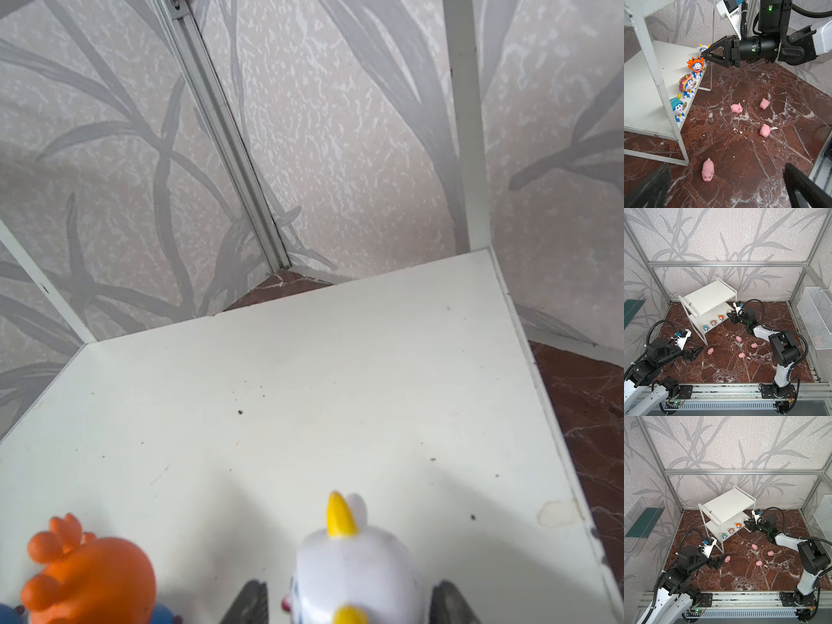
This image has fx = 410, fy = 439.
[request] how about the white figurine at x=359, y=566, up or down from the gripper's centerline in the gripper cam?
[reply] up
